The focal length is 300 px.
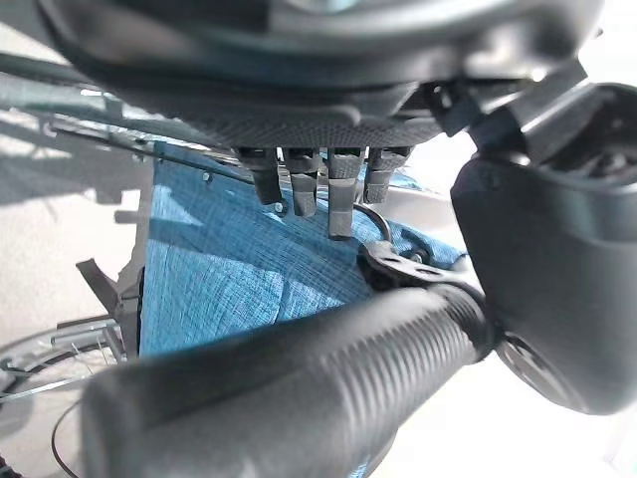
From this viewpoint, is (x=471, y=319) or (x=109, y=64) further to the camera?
(x=471, y=319)

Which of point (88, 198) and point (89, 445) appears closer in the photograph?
point (89, 445)

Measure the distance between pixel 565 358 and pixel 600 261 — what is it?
0.031 metres

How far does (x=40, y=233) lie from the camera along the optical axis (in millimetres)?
609

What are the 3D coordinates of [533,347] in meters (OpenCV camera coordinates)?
(0.051, 0.024, 0.076)

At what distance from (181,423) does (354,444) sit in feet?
0.093

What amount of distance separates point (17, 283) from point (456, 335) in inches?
33.83

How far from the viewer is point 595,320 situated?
0.060m

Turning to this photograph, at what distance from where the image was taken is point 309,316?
7.2 centimetres

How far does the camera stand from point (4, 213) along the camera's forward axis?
55.4cm

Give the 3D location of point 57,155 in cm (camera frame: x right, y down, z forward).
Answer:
(-54.0, -18.4, 58.5)

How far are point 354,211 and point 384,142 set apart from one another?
0.336 ft

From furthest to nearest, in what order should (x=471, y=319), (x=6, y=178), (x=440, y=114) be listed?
(x=6, y=178)
(x=471, y=319)
(x=440, y=114)

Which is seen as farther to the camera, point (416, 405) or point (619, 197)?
point (416, 405)

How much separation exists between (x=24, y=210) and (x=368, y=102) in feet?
2.614

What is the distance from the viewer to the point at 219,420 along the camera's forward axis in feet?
0.143

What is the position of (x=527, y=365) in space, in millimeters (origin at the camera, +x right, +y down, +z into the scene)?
(54, 32, 84)

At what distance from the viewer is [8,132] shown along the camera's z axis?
51.6 cm

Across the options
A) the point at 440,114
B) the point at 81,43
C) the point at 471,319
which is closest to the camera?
the point at 81,43

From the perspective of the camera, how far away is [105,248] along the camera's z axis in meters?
0.707

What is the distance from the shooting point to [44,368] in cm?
69.7

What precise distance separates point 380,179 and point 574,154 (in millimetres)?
93

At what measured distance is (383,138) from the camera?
0.245 feet
